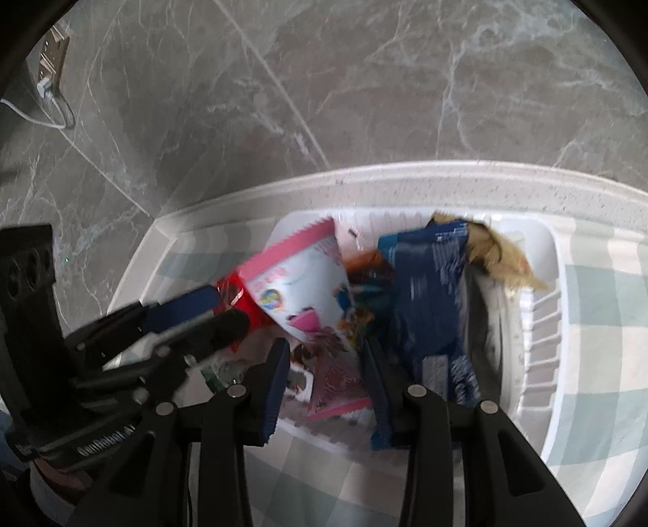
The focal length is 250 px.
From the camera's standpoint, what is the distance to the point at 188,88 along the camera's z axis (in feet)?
0.491

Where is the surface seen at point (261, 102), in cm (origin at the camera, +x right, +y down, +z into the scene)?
(-5.2, -14.3, 16.1)

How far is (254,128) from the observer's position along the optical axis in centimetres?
18.9

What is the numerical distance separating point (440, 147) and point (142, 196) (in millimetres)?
485

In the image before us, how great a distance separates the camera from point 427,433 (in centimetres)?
5.7

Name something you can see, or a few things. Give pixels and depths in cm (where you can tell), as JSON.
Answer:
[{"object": "pink-and-white bag", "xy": [308, 280]}, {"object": "dark blue bag", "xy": [429, 292], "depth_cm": 11.1}, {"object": "tray", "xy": [535, 357]}]

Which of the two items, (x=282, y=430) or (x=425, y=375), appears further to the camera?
(x=282, y=430)

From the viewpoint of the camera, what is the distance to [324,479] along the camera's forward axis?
13.7 cm

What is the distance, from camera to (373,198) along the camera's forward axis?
0.683ft

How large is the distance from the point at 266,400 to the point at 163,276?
0.419 metres

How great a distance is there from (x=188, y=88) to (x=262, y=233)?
0.615 ft

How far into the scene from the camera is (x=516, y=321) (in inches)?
4.07

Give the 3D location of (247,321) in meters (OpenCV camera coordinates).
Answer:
(-0.042, 0.023, 0.130)

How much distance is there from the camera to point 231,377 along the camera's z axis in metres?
0.171

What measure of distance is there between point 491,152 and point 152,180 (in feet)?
1.439

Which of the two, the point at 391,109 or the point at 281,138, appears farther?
the point at 281,138

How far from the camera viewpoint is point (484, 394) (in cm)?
10.1

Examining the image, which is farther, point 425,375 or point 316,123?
point 316,123
